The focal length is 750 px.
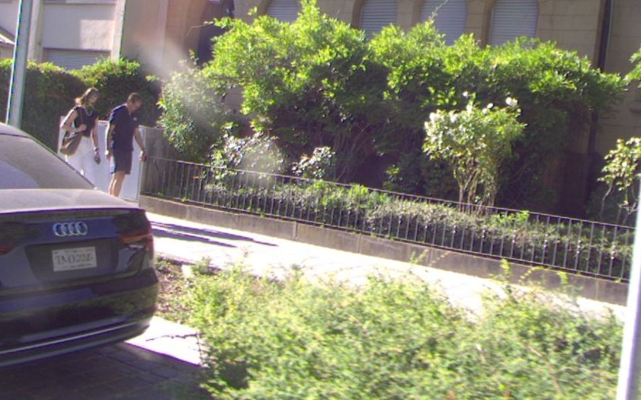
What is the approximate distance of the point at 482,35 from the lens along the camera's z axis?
1320 cm

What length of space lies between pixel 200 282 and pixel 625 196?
6571 millimetres

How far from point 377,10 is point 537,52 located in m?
3.46

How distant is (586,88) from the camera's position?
10.4m

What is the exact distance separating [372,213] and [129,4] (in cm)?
1008

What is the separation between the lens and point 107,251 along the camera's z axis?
3.90m

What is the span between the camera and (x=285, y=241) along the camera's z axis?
10.4 m

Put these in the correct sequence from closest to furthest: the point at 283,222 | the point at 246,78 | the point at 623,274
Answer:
the point at 623,274 → the point at 283,222 → the point at 246,78

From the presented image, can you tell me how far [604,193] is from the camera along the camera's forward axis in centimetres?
1077

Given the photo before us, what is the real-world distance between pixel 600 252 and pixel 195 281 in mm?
4473

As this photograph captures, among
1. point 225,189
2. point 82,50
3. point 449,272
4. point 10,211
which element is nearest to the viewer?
point 10,211

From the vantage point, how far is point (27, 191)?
415 centimetres

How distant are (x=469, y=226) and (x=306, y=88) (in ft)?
15.8

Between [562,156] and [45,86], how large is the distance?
384 inches

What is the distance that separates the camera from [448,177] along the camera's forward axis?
36.3 feet

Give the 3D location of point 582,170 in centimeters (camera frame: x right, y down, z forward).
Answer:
(431, -47, 1218)

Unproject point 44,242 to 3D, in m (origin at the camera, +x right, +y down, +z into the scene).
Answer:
(-1.34, 0.20, 3.72)

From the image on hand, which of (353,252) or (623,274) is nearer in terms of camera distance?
(623,274)

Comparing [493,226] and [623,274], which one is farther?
[493,226]

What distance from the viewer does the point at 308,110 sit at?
1318 centimetres

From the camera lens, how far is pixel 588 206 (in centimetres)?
1250

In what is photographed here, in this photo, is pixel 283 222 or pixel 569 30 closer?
pixel 283 222

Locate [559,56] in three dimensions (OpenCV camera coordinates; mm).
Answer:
(3346, -1926, 10297)
